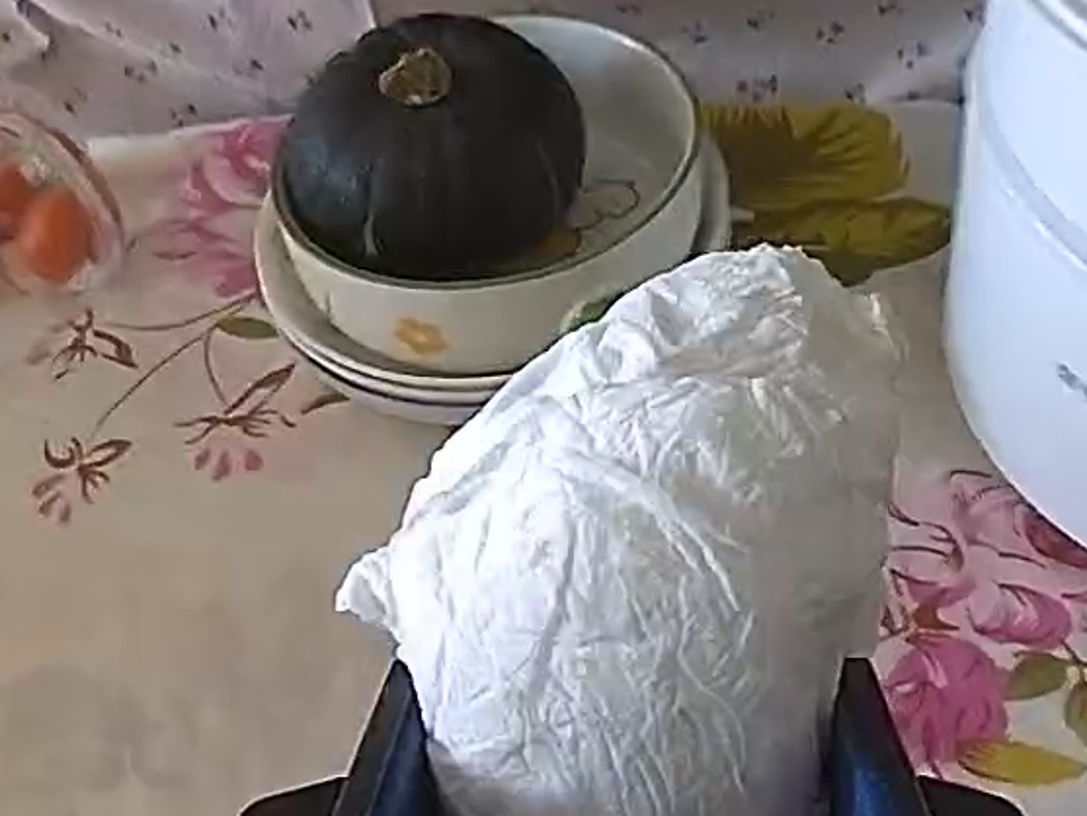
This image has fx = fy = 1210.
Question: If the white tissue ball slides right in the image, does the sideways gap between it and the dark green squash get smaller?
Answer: No

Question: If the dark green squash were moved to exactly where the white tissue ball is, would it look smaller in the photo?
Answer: No

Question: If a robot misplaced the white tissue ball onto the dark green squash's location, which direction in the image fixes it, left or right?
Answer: Right

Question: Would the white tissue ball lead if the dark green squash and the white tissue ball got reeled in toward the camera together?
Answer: Yes

